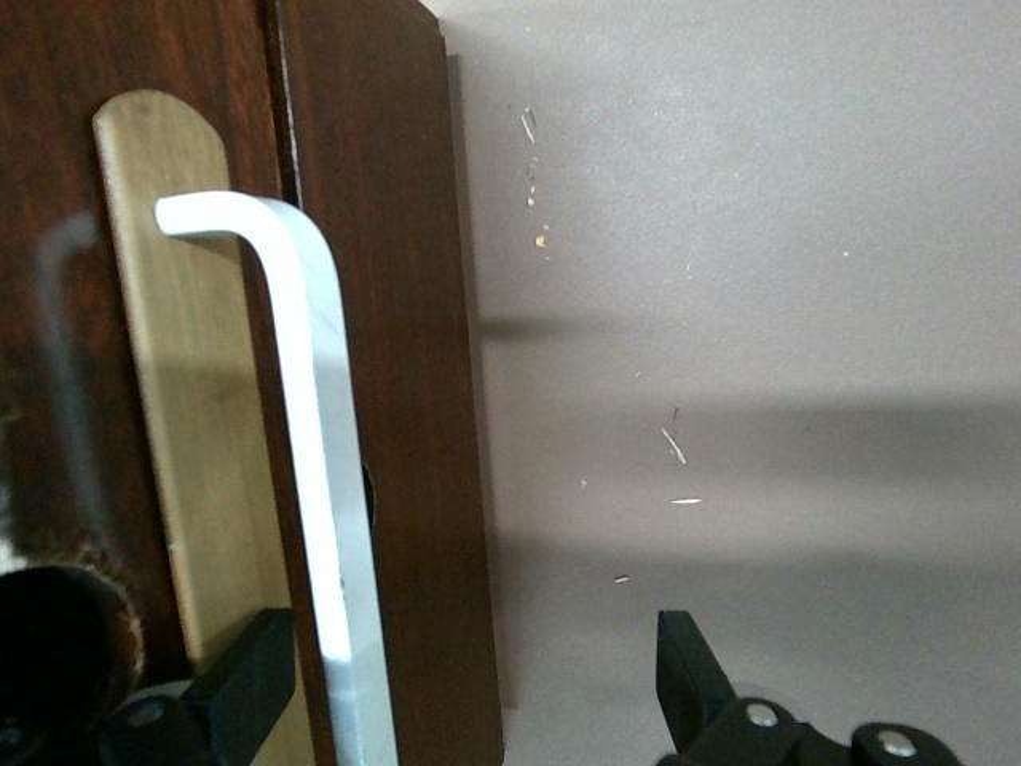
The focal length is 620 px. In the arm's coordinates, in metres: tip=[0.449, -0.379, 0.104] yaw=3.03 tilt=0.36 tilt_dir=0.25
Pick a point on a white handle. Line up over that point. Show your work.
White handle: pixel (289, 243)
Where the gripper would land: (581, 476)
Gap right in the image ≈ -0.016 m
Gap up in the image ≈ 0.099 m
Image right, in the arm's axes = (cos(yaw), sin(yaw)) = (cos(3.03), sin(3.03)) = (-0.994, 0.111)
Image up, in the arm's axes = (-sin(yaw), cos(yaw)) = (-0.111, -0.994)
Move = gap right × image right + gap up × image up = -0.016 × (-0.994, 0.111) + 0.099 × (-0.111, -0.994) = (0.005, -0.100) m
Goal = tip + move = (0.449, -0.379) + (0.005, -0.100) = (0.454, -0.479) m
Length of the move = √(0.005² + (-0.100)²) = 0.100 m
Lined up already (within 0.02 m)? 0.100 ≥ 0.02, so no
